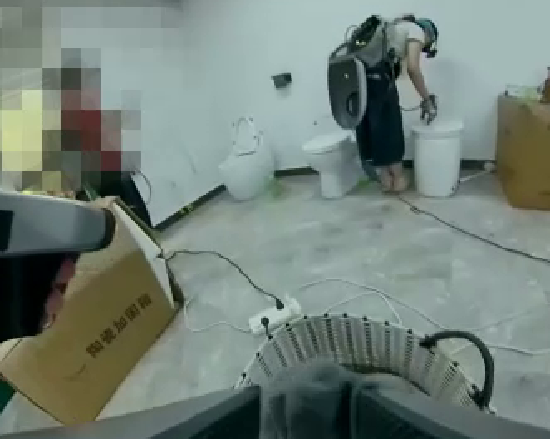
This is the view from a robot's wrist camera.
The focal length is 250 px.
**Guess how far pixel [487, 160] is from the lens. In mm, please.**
1749 millimeters

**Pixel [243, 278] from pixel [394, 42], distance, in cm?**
163 centimeters

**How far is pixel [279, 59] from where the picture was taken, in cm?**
240 centimeters

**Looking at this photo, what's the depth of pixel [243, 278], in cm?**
137 centimeters

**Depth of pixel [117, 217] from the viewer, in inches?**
40 inches

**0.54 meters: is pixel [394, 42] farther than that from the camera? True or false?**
true

